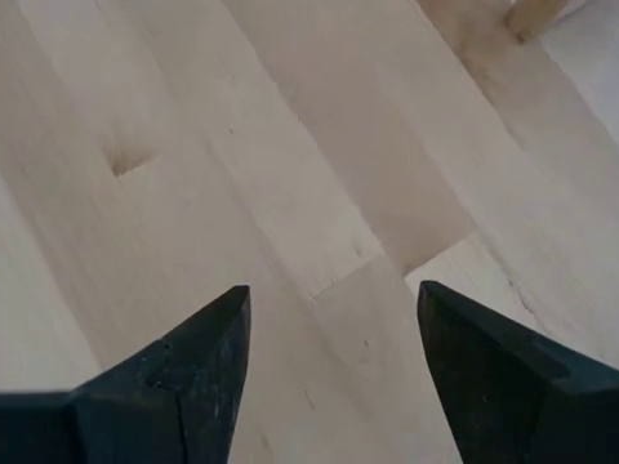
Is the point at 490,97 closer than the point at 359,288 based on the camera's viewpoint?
No

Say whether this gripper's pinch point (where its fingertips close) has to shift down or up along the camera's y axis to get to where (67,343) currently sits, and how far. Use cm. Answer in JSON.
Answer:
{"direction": "down", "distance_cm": 3.2}

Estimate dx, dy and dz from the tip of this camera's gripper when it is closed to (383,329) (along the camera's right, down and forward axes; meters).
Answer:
(0.027, 0.027, 0.086)

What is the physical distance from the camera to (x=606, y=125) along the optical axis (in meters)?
0.22

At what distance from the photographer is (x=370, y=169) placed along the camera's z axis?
209 millimetres

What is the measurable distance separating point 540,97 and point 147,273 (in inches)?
8.62

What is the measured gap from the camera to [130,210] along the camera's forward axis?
0.20m

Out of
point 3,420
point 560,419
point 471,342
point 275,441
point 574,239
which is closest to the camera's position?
point 3,420

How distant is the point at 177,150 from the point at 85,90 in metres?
0.06

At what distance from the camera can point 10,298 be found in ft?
0.61

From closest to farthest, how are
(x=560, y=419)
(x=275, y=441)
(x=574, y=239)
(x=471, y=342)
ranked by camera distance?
1. (x=560, y=419)
2. (x=471, y=342)
3. (x=275, y=441)
4. (x=574, y=239)

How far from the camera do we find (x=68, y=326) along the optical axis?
185 millimetres

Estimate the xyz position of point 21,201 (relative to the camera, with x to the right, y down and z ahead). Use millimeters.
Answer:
(-136, -14, 193)

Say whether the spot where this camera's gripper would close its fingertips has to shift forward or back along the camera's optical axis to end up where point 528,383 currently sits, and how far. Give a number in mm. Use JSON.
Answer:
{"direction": "back", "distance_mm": 44}

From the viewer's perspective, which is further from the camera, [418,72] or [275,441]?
[418,72]

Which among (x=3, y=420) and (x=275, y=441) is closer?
(x=3, y=420)

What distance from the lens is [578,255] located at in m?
0.21

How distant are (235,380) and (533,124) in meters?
0.21

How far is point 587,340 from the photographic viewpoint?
0.20 m

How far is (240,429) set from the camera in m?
0.18

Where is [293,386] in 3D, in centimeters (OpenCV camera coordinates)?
(-0.7, 6.9, 18.8)

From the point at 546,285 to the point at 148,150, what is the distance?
0.669 feet

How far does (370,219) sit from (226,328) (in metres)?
0.14

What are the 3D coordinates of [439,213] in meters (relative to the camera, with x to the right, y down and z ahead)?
(0.063, -0.009, 0.208)

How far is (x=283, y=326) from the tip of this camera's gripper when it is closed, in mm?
89

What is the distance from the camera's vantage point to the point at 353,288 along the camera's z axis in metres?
0.20

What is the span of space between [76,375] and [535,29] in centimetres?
28.5
